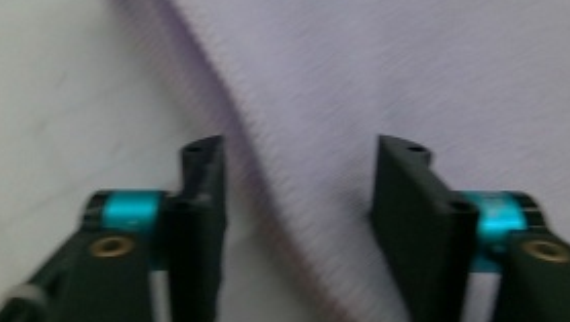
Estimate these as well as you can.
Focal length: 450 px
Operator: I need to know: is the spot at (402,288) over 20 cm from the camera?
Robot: Nope.
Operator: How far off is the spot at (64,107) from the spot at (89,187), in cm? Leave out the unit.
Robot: 2.9
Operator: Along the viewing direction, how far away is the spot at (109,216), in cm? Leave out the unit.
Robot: 7.5
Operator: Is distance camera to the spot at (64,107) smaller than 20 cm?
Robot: Yep.
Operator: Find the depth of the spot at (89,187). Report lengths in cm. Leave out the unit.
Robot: 11.8
